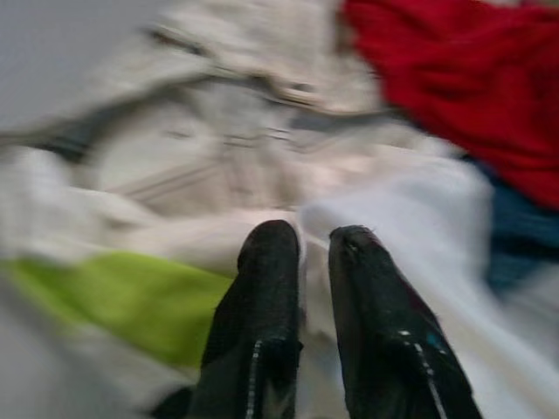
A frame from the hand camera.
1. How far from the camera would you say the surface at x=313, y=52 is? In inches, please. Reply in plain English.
The surface at x=313, y=52 is at a depth of 12 inches.
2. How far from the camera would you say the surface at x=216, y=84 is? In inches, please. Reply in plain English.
The surface at x=216, y=84 is at a depth of 9 inches.
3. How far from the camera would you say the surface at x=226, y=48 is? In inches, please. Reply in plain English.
The surface at x=226, y=48 is at a depth of 10 inches.
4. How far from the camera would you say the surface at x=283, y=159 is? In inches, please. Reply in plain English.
The surface at x=283, y=159 is at a depth of 10 inches.
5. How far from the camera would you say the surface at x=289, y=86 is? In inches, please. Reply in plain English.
The surface at x=289, y=86 is at a depth of 10 inches.
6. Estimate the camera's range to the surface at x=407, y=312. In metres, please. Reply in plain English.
The surface at x=407, y=312 is at a depth of 0.06 metres.
